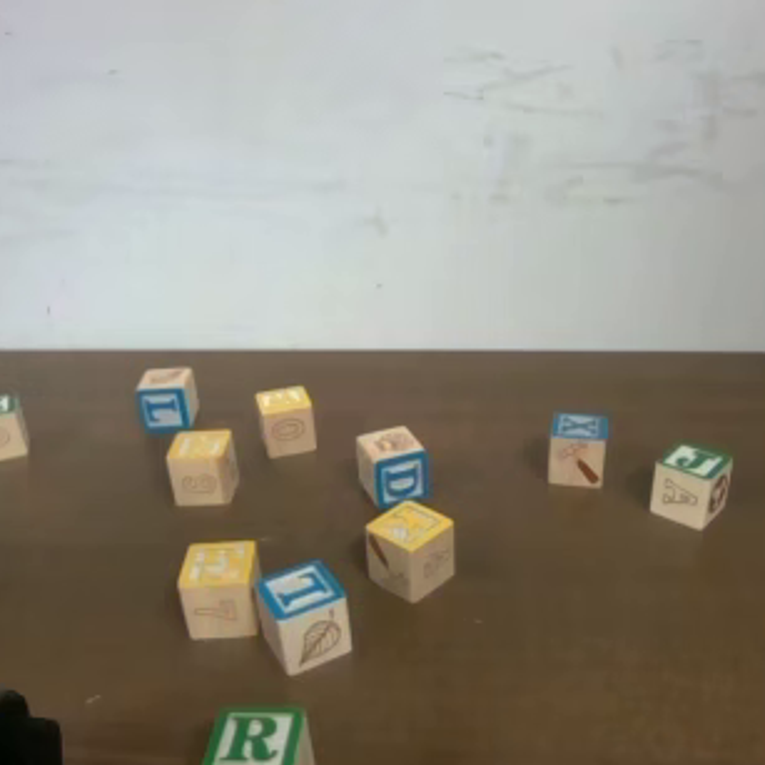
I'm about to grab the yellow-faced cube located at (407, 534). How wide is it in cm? About 4.0 centimeters.
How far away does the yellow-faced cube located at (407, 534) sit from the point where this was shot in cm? About 37.0 centimeters.
